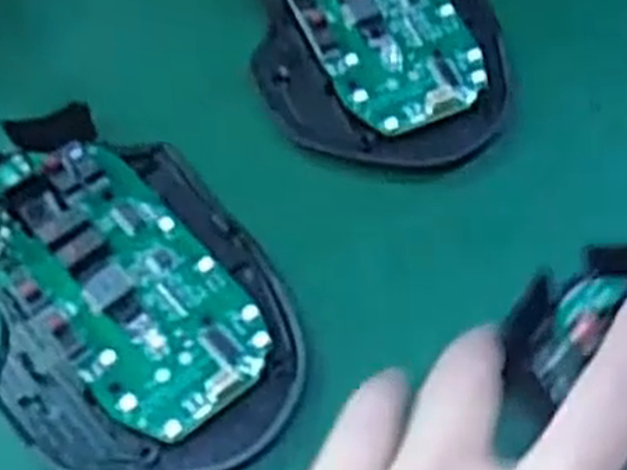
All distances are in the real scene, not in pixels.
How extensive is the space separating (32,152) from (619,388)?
0.18 meters

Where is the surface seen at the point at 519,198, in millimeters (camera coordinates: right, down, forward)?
(59, -11, 291)

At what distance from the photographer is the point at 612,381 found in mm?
211

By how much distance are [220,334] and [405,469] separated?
0.273ft

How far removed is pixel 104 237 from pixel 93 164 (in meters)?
0.02

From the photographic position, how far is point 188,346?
0.879ft

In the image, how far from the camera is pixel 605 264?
269mm

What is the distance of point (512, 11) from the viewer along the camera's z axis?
323 mm

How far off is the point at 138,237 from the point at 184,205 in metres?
0.02

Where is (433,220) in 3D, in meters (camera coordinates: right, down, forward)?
(0.034, -0.004, 0.289)

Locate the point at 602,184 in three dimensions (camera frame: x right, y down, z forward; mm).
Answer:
(83, -15, 291)

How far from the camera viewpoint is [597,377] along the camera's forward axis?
8.32 inches

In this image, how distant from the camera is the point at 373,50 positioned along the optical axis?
1.024 feet

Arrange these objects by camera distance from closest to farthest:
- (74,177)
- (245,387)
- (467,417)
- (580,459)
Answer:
(580,459), (467,417), (245,387), (74,177)

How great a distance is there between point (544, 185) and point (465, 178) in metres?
0.02

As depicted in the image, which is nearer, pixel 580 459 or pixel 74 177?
pixel 580 459

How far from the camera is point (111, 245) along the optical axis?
285mm

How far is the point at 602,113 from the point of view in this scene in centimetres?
30.3

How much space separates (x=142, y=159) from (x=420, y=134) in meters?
0.08

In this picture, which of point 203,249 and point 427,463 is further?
point 203,249

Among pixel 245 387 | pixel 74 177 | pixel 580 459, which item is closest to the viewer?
pixel 580 459

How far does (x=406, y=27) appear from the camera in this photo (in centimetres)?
31.7

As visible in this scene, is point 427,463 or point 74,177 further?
point 74,177
